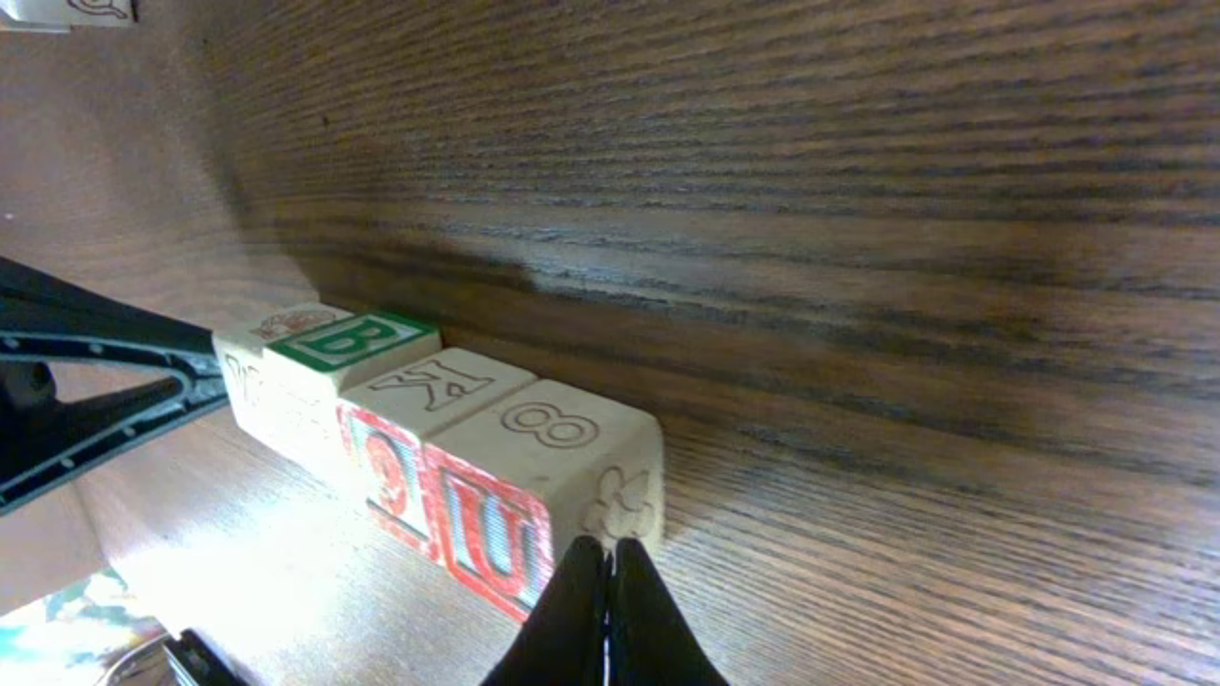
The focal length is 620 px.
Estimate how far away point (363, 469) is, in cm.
12.5
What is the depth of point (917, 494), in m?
0.087
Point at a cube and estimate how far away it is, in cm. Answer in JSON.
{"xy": [405, 406], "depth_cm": 11.9}
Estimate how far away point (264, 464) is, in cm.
26.2
